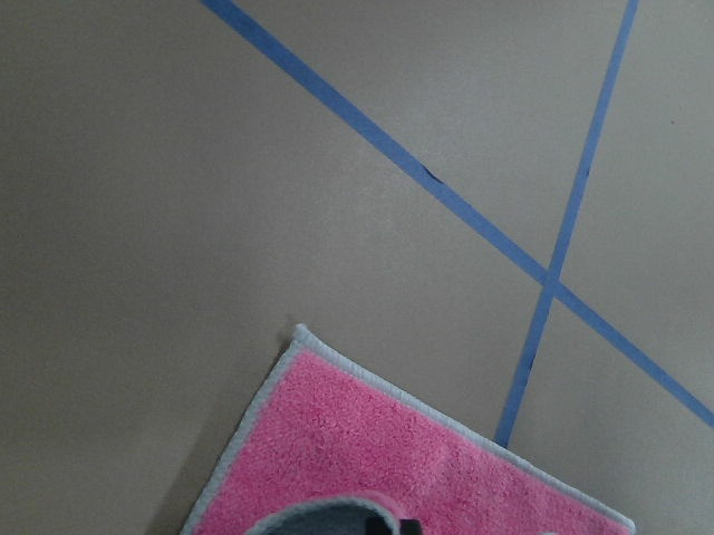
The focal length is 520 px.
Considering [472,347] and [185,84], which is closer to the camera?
[185,84]

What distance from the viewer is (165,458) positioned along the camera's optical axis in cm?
18.2

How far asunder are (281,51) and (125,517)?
0.192 m

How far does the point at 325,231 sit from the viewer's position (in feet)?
0.741

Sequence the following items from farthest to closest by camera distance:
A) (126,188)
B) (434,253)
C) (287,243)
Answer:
(434,253) → (287,243) → (126,188)

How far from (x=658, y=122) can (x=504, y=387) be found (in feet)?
0.821

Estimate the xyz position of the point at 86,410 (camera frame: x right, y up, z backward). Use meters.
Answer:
(-0.090, -0.047, -0.172)

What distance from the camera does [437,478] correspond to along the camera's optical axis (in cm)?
23.3

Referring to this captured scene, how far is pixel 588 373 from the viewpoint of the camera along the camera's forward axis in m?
0.303

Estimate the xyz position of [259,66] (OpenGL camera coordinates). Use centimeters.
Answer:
(-4.1, 8.7, -22.0)

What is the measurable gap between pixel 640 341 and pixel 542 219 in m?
0.112

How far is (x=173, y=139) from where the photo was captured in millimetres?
198

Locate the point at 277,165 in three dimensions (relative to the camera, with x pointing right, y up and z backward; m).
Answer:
(-0.034, 0.044, -0.218)

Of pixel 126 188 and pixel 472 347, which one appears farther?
pixel 472 347

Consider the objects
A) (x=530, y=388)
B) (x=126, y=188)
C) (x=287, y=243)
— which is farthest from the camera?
(x=530, y=388)

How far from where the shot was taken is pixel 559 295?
0.299 metres

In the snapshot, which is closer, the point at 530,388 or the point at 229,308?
the point at 229,308

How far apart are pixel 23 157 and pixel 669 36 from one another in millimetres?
452

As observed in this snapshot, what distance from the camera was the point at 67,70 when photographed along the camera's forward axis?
18.2 centimetres

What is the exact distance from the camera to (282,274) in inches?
8.39

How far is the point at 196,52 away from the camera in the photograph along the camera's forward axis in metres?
0.207

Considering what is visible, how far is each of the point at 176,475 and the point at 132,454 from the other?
0.057 ft

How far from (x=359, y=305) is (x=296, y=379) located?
1.73 inches
